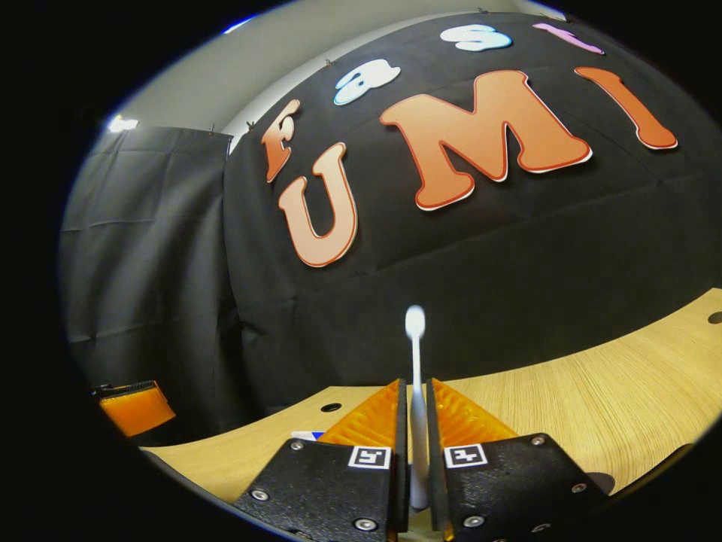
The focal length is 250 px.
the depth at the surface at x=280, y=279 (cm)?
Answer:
74.7 cm
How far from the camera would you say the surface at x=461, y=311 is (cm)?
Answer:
42.8 cm
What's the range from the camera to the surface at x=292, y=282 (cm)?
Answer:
72.9 cm
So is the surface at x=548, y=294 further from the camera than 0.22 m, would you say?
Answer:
yes
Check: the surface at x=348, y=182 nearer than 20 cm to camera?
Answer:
no
